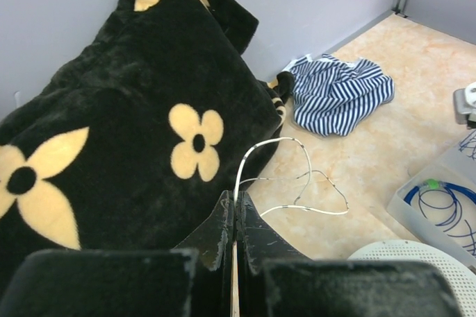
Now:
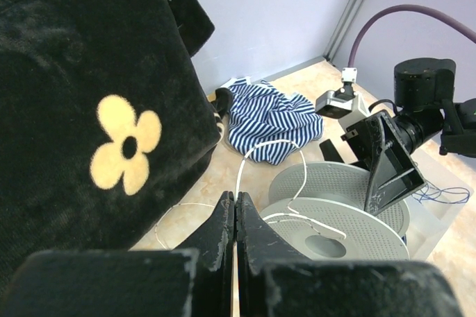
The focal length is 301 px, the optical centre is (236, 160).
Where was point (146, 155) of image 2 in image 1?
[214, 146]
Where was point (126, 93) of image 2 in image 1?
[189, 100]
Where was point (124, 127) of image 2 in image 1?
[191, 127]
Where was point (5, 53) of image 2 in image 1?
[102, 91]
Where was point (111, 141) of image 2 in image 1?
[183, 140]
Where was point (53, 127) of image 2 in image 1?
[140, 138]
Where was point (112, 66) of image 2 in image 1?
[174, 82]
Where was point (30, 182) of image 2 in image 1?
[132, 179]
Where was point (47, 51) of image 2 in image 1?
[127, 82]
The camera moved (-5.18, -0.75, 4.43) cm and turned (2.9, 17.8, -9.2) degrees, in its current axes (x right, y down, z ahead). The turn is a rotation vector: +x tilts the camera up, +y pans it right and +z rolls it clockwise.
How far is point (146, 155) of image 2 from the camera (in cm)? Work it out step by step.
Match in image 1: (214, 146)
Lens distortion: small
Without the rotation = (214, 146) rotated by (-2.9, -17.8, 9.2) degrees = (117, 149)
Parallax in x = 117 - 146 = -29 px
Pixels from centre = 117 - 236 = -119 px
Depth = (focal length * move right - pixels from centre * move ahead) / parallax = (301 * (-5.18) - (-119) * 4.43) / (-29) = (-1559.18 - (-527.17)) / (-29) = -1032.01 / (-29) = 35.6 cm
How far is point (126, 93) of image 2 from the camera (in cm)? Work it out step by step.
Match in image 1: (189, 100)
Lens distortion: small
Without the rotation = (189, 100) rotated by (-2.9, -17.8, 9.2) degrees = (97, 95)
Parallax in x = 97 - 126 = -29 px
Pixels from centre = 97 - 236 = -139 px
Depth = (focal length * move right - pixels from centre * move ahead) / parallax = (301 * (-5.18) - (-139) * 4.43) / (-29) = (-1559.18 - (-615.77)) / (-29) = -943.41 / (-29) = 32.5 cm
